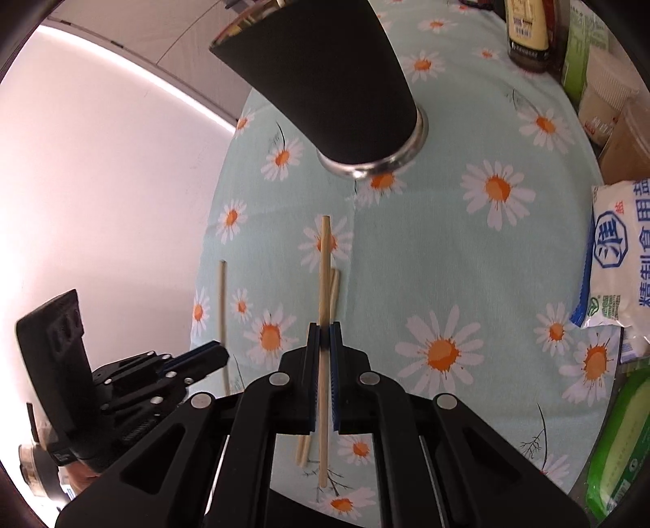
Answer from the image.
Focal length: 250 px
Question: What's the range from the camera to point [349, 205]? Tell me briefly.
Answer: Close to 21.9cm.

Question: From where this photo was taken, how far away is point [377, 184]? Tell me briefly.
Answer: 20.8cm.

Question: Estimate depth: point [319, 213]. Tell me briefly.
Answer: 23.4cm.

